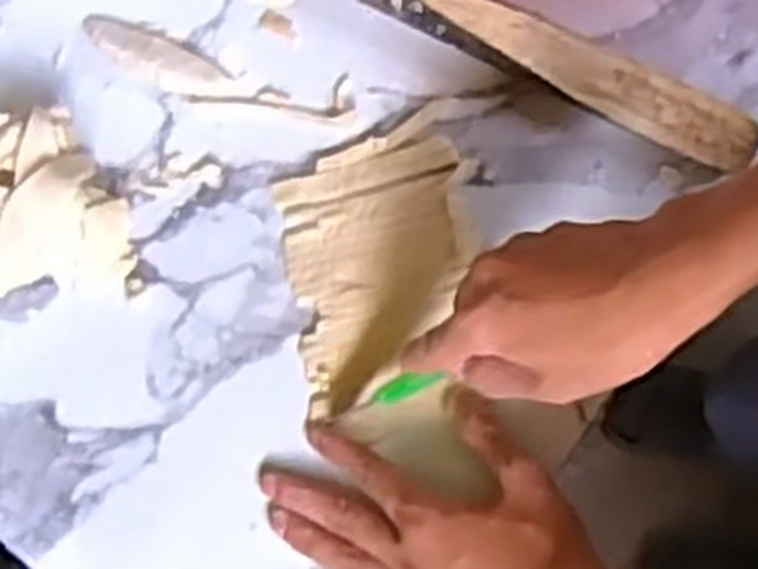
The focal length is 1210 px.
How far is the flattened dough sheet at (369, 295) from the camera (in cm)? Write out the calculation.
Edge pixels: (352, 145), (352, 405)
True size ≈ 13.9 cm
Size in the image = 405 - 145 = 260 px
Depth = focal length · true size / size in the image = 1210 · 13.9 / 260 = 64.7 cm
